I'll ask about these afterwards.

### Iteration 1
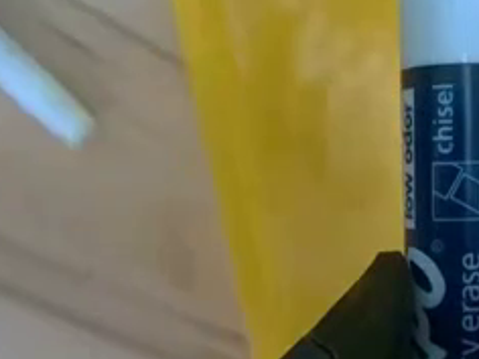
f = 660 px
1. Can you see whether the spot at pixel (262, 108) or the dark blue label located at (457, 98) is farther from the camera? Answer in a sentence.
Ranking the spot at pixel (262, 108) and the dark blue label located at (457, 98) by depth, the farther comes out as the spot at pixel (262, 108).
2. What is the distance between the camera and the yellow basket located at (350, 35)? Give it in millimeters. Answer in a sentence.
The z-distance from the camera to the yellow basket located at (350, 35) is 178 millimetres.
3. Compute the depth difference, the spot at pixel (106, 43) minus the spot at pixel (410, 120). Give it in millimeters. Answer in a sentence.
The distance from the camera to the spot at pixel (106, 43) exceeds that to the spot at pixel (410, 120) by 77 millimetres.
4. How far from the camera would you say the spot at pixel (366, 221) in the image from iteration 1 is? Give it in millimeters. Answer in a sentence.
In camera coordinates, the spot at pixel (366, 221) in the image from iteration 1 has a depth of 188 millimetres.

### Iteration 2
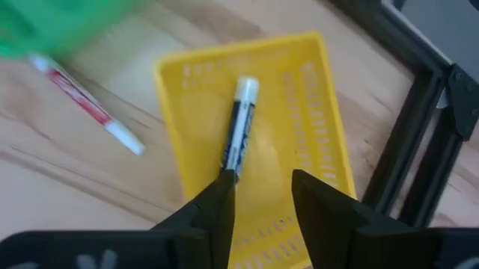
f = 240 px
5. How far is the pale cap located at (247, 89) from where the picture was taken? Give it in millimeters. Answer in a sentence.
The z-distance from the camera to the pale cap located at (247, 89) is 186 millimetres.
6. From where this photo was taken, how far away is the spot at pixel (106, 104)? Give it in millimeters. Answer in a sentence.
The image puts the spot at pixel (106, 104) at a depth of 177 millimetres.
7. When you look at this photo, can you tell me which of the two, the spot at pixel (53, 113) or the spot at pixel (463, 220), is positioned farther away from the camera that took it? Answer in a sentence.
Of the spot at pixel (53, 113) and the spot at pixel (463, 220), the one sitting further away is the spot at pixel (463, 220).

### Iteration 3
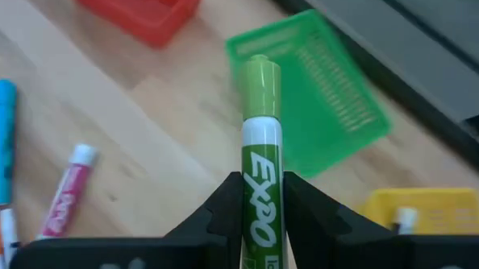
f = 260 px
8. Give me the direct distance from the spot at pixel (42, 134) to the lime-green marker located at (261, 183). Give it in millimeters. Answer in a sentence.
The segment joining the spot at pixel (42, 134) and the lime-green marker located at (261, 183) has a length of 262 millimetres.
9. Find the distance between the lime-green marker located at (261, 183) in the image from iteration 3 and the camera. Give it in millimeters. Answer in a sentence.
The camera sees the lime-green marker located at (261, 183) in the image from iteration 3 at a depth of 94 millimetres.

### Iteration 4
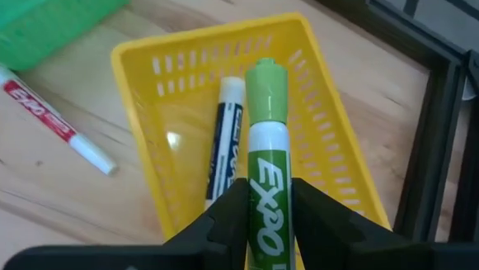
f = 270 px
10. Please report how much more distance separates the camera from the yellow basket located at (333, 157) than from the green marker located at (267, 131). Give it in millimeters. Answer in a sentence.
The camera's distance to the yellow basket located at (333, 157) is greater than its distance to the green marker located at (267, 131) by 71 millimetres.

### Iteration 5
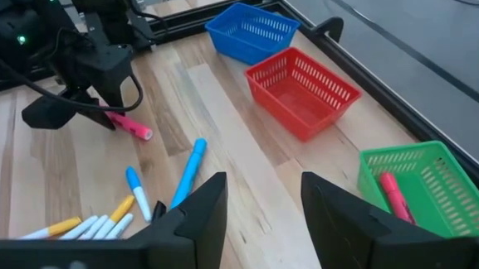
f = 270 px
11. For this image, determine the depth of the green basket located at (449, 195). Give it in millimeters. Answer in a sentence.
By my estimate, the green basket located at (449, 195) is 334 millimetres from the camera.
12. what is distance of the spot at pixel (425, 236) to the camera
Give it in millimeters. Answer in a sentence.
The distance from the camera to the spot at pixel (425, 236) comes out to 58 millimetres.
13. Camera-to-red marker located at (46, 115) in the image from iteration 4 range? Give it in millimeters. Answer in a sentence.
The red marker located at (46, 115) in the image from iteration 4 lies at roughly 162 millimetres from the camera.
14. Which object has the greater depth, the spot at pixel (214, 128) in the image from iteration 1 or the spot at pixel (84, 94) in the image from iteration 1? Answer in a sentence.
Between the spot at pixel (84, 94) in the image from iteration 1 and the spot at pixel (214, 128) in the image from iteration 1, the one that lies farther from the camera is the spot at pixel (84, 94) in the image from iteration 1.
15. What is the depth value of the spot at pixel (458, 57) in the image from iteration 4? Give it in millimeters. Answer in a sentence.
The spot at pixel (458, 57) in the image from iteration 4 appears at a camera distance of 242 millimetres.
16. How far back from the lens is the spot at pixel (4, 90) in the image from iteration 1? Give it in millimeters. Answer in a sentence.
The depth of the spot at pixel (4, 90) in the image from iteration 1 is 172 millimetres.
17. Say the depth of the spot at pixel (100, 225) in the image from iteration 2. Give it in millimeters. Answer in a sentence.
Seen from the camera, the spot at pixel (100, 225) in the image from iteration 2 lies at a depth of 178 millimetres.
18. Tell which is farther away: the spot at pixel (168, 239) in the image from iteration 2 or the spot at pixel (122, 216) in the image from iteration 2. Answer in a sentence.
Of the two, the spot at pixel (168, 239) in the image from iteration 2 and the spot at pixel (122, 216) in the image from iteration 2, the farther is the spot at pixel (122, 216) in the image from iteration 2.
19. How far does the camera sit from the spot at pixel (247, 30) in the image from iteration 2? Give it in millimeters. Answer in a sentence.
From the lens, the spot at pixel (247, 30) in the image from iteration 2 is about 208 millimetres away.
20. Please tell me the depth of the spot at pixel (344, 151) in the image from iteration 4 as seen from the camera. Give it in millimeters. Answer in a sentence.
From the lens, the spot at pixel (344, 151) in the image from iteration 4 is about 160 millimetres away.
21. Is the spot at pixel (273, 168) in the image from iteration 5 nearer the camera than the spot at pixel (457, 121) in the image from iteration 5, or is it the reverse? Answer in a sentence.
Between the spot at pixel (457, 121) in the image from iteration 5 and the spot at pixel (273, 168) in the image from iteration 5, the nearer to the camera turns out to be the spot at pixel (273, 168) in the image from iteration 5.
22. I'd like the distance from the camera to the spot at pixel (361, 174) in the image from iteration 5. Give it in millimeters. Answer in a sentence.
The distance from the camera to the spot at pixel (361, 174) in the image from iteration 5 is 347 millimetres.
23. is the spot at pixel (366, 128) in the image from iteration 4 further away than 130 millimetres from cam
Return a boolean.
True
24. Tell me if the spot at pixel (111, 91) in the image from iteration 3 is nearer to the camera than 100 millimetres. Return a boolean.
False
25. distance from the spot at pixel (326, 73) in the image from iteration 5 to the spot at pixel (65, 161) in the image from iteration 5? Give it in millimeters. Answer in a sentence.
Measured in 3D, the distance from the spot at pixel (326, 73) in the image from iteration 5 to the spot at pixel (65, 161) in the image from iteration 5 is 432 millimetres.
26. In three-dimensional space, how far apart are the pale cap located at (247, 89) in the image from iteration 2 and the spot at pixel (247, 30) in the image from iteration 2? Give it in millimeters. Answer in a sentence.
In the real scene, the pale cap located at (247, 89) in the image from iteration 2 and the spot at pixel (247, 30) in the image from iteration 2 are separated by 59 millimetres, point to point.
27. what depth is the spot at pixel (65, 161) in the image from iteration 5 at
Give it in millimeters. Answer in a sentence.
In camera coordinates, the spot at pixel (65, 161) in the image from iteration 5 has a depth of 407 millimetres.
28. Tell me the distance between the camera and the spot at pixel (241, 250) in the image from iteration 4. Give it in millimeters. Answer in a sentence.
The estimated depth of the spot at pixel (241, 250) in the image from iteration 4 from the camera is 75 millimetres.
